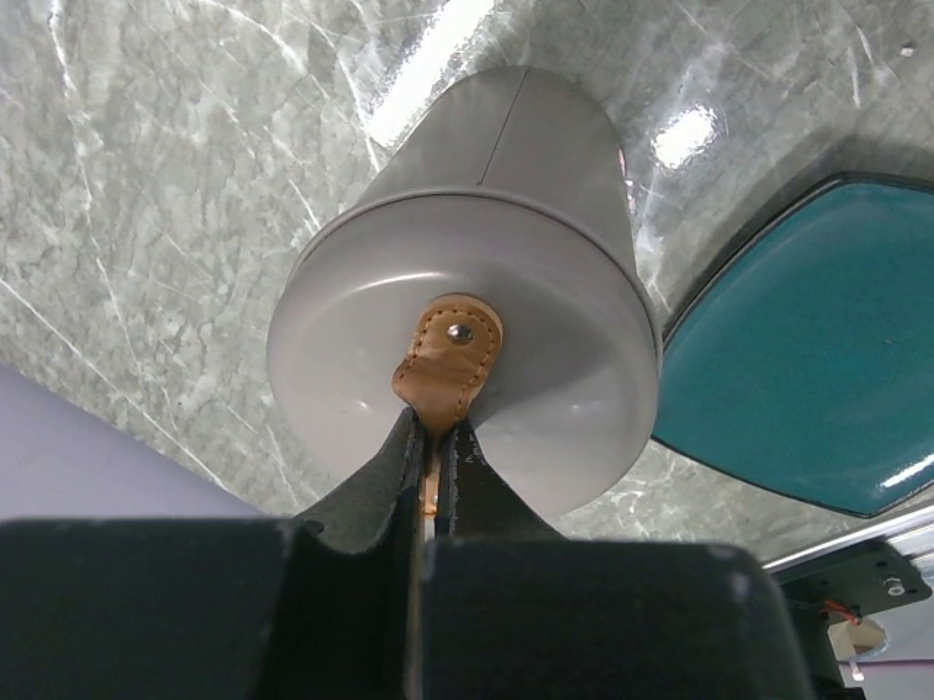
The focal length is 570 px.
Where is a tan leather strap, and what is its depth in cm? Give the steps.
Pixel: (442, 372)
Opposite edges: (420, 419), (476, 298)
Size in pixels = √((476 - 420)² + (419 - 298)²) = 133 px
Real size ≈ 3.0 cm
Distance from the camera = focal length × real size / size in pixels = 570 × 3.0 / 133 = 12.9 cm
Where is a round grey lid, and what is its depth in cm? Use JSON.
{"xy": [562, 416], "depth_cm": 14.2}
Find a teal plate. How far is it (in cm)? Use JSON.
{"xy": [799, 372], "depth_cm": 29.9}
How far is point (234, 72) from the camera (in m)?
0.268
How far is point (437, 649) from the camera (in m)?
0.030
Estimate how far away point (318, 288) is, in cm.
13.0
